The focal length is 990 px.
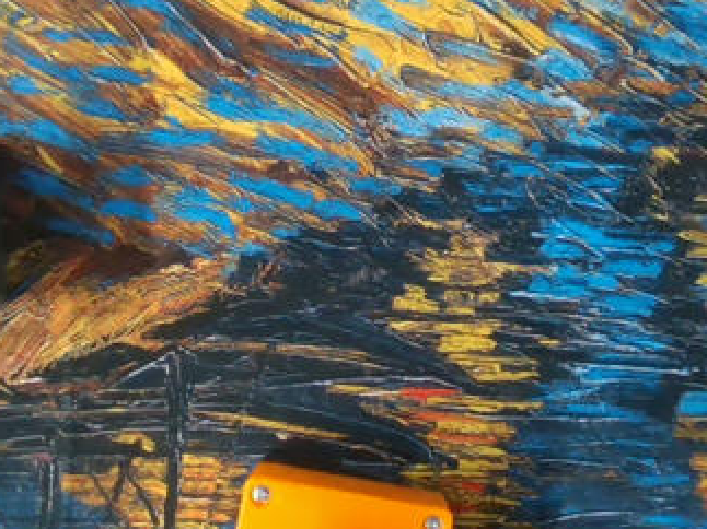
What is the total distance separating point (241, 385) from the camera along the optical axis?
425 millimetres

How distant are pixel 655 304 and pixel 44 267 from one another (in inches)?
10.35

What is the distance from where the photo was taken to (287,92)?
0.429 metres

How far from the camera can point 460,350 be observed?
424 mm

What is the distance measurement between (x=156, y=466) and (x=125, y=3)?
0.199 meters

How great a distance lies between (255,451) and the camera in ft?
1.389

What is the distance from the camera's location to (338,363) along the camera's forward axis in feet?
1.392

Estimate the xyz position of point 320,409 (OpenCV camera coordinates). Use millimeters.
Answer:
(-14, 63, 424)

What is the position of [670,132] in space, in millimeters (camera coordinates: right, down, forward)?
(137, -57, 427)

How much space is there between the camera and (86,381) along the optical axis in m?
0.425

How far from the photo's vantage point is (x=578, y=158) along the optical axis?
1.403 ft

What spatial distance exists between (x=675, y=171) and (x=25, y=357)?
11.43 inches

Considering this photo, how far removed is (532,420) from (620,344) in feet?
0.165

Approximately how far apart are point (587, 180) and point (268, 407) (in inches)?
6.68

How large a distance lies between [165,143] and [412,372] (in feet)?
0.476

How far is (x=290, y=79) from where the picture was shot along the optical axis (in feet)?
1.408

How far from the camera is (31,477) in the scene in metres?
0.423

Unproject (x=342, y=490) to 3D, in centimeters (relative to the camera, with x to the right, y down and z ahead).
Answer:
(-0.4, 8.3, 36.0)
